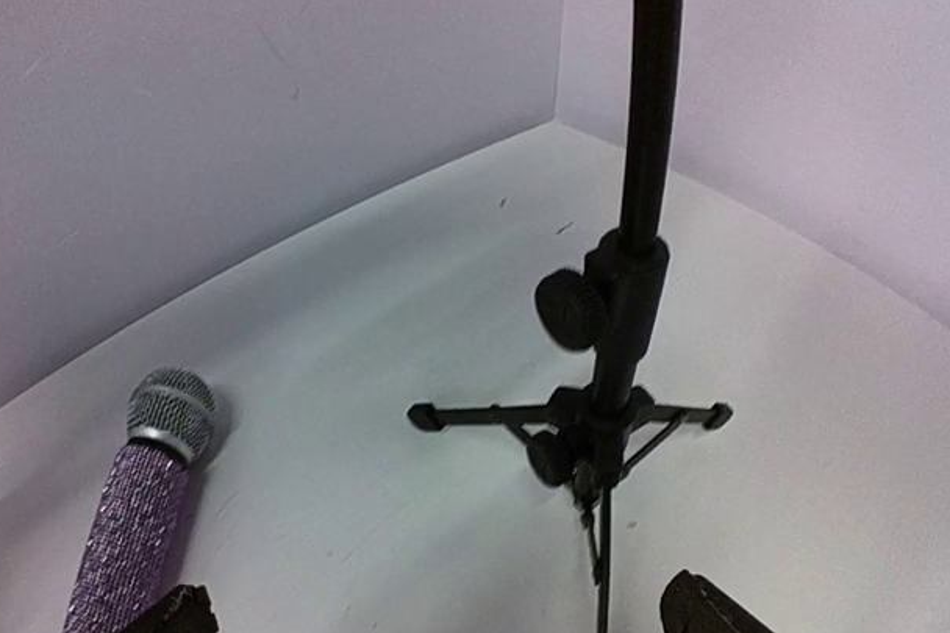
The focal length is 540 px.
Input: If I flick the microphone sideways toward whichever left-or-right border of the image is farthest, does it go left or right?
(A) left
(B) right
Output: (B)
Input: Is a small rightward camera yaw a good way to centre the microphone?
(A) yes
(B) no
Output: (B)
